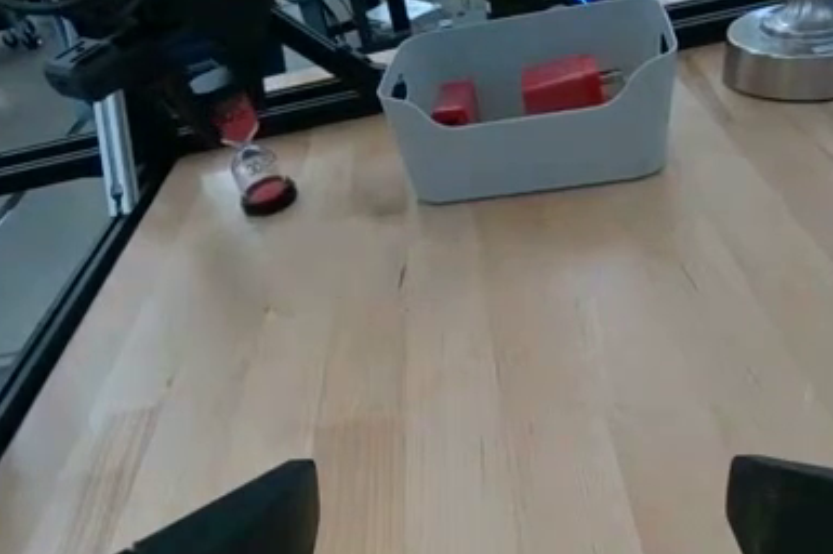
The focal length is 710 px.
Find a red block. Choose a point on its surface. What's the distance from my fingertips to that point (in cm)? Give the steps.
Where the fingertips would meet: pixel (534, 493), depth ≈ 10.9 cm
Red block: pixel (563, 83), depth ≈ 48.6 cm
Forward = object depth - fingertip depth = 48.6 - 10.9 = 37.7 cm
Right of the fingertips ≈ 5.7 cm
Down from the fingertips ≈ -21.9 cm
Straight-line distance = sqrt(forward^2 + right^2 + down^2) = sqrt(37.7^2 + 5.7^2 + (-21.9)^2) = 44.0 cm
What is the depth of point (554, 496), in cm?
29.7
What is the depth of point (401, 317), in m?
0.414
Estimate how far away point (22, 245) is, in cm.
261.0
